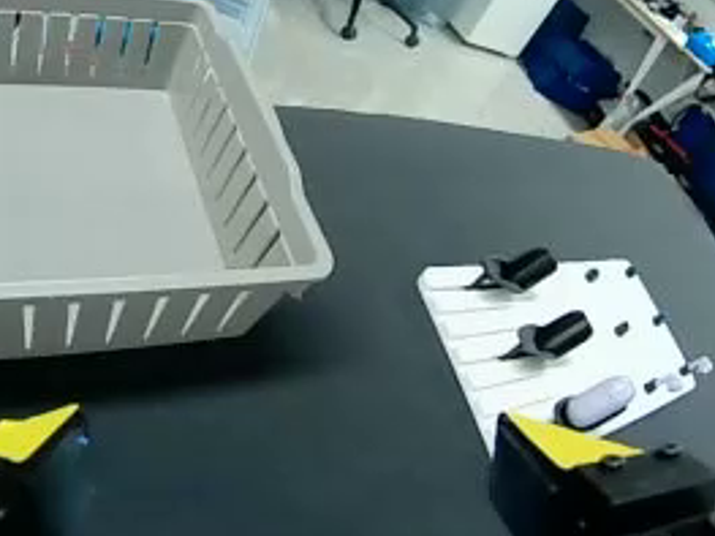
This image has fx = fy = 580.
<question>How far off is the spot at pixel (534,344) from whoever took this picture? Use millimetres. Digits only.</question>
<answer>384</answer>
<question>What's the z-distance of the spot at pixel (63,330) from the camera? Use millimetres. Digits only.</question>
<answer>232</answer>
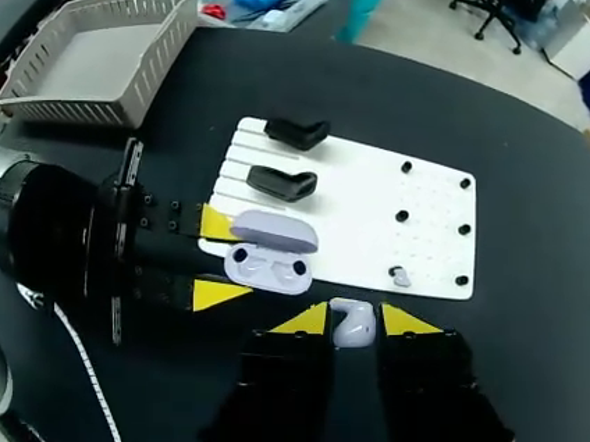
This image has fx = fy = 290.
<question>How far off is the spot at pixel (341,217) from whoever took this picture? Use millimetres. Digits only.</question>
<answer>299</answer>
<question>What's the z-distance of the open case at (270,249) from the camera? Use millimetres. Digits only.</question>
<answer>164</answer>
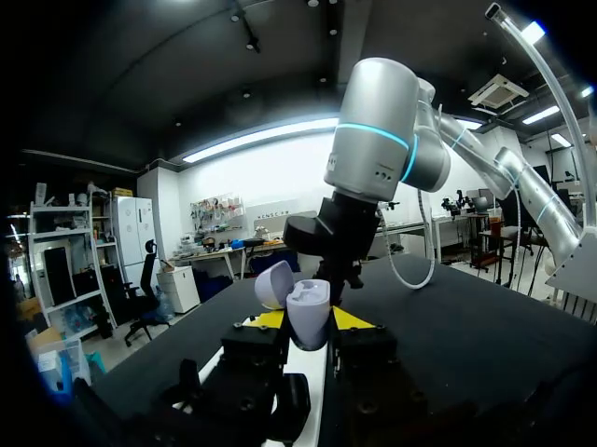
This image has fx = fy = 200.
<question>How far off is the spot at pixel (477,258) from whoever took this picture? Use millimetres. Digits only.</question>
<answer>2130</answer>
<question>What's the z-distance of the earbud case at (307,312) from the camera? Use millimetres. Digits only.</question>
<answer>100</answer>
